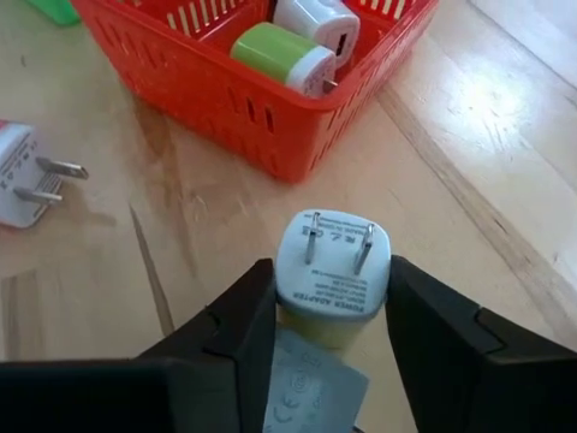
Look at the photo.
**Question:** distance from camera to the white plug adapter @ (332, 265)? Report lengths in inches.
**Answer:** 4.0 in.

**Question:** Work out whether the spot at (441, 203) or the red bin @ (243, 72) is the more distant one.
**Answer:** The spot at (441, 203).

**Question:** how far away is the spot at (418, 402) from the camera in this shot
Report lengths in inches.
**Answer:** 3.2 in.

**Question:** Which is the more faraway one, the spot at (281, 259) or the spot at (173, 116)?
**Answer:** The spot at (173, 116).

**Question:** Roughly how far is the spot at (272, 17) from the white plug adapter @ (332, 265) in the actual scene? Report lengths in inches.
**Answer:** 6.0 in.

